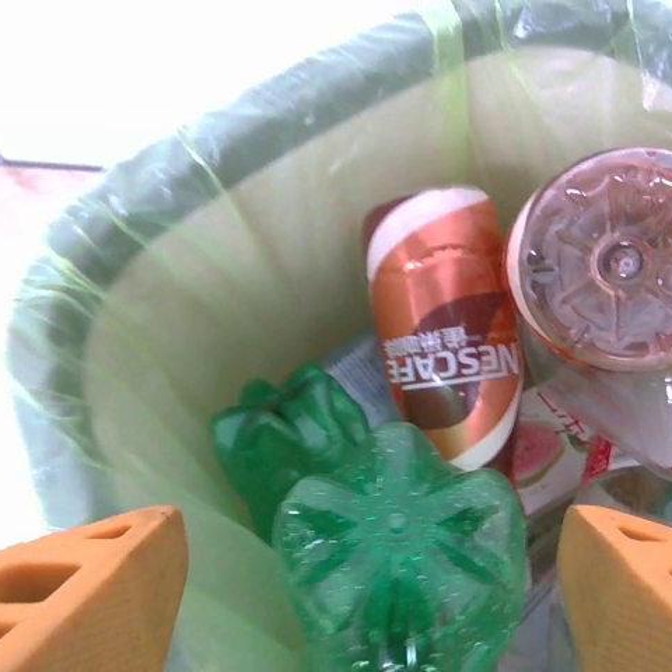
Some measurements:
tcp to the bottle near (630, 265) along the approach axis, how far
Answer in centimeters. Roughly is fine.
7cm
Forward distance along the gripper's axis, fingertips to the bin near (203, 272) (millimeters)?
119mm
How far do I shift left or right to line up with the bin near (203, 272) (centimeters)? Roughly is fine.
left: 6cm
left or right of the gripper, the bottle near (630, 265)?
right
